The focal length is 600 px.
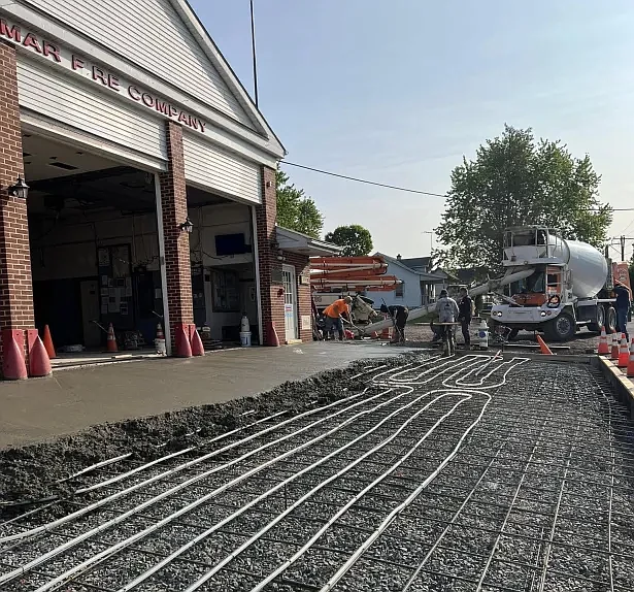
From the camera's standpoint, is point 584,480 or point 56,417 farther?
point 56,417

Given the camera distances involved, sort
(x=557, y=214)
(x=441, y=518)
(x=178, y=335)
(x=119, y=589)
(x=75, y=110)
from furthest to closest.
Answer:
1. (x=557, y=214)
2. (x=178, y=335)
3. (x=75, y=110)
4. (x=441, y=518)
5. (x=119, y=589)

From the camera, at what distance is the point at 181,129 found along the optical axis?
38.3 feet

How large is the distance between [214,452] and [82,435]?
3.69 ft

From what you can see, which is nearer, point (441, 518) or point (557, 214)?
point (441, 518)

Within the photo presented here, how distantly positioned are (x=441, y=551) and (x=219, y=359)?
808 centimetres

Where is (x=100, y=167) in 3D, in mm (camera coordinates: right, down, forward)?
(-4445, -2635, 12258)

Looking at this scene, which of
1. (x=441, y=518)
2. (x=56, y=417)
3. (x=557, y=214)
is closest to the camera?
(x=441, y=518)

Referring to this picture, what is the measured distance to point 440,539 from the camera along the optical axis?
346 cm

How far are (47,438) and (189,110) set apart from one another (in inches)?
332

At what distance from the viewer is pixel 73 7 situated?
9094mm

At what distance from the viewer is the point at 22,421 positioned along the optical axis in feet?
17.6

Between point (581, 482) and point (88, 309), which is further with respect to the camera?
point (88, 309)

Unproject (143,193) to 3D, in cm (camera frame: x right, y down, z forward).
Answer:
(-427, -253, 1470)

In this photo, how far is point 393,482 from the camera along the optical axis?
4516 mm

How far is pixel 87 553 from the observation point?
321 centimetres

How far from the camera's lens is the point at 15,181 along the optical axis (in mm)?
7828

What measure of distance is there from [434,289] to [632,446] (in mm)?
57136

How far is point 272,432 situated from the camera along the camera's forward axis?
6043 millimetres

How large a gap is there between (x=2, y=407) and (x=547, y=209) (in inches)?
1581

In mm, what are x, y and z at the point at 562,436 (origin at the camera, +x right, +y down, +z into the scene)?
(2483, 1424, 6043)

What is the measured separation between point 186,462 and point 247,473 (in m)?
0.62

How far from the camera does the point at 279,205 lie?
3597 centimetres
